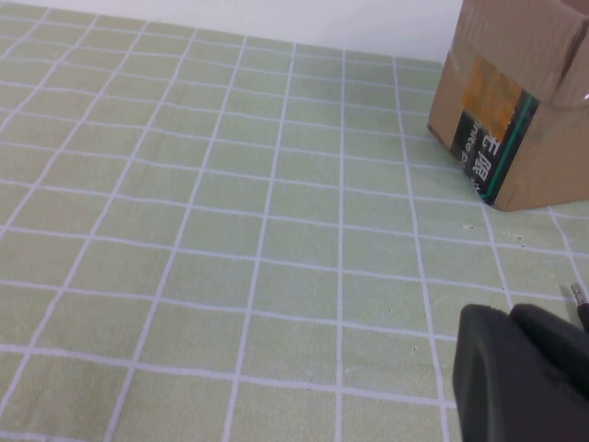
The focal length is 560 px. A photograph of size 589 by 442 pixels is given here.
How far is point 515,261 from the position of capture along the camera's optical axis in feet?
1.123

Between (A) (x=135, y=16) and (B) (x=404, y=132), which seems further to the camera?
(A) (x=135, y=16)

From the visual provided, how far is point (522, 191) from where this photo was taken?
0.362 metres

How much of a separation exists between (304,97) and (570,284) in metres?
0.251

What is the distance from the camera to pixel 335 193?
0.375m

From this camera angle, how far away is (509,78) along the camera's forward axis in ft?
1.093

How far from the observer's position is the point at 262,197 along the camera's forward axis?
363 mm

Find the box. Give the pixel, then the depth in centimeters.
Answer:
(515,102), 33.2 centimeters

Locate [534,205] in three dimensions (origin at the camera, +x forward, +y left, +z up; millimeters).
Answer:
(376, -162, 18)

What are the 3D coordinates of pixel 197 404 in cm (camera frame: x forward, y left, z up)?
(24.8, 4.2, -7.6)

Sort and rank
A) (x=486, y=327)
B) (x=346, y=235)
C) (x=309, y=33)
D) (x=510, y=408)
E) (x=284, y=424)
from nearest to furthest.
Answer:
(x=510, y=408)
(x=486, y=327)
(x=284, y=424)
(x=346, y=235)
(x=309, y=33)

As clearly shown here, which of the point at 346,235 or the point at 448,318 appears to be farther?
the point at 346,235

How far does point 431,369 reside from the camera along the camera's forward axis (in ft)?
0.904

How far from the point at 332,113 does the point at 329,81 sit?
5.5 cm

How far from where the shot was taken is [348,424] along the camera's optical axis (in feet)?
0.818

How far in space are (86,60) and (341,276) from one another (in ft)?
1.005

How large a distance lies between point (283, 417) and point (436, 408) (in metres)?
0.071

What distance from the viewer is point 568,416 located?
6.9 cm
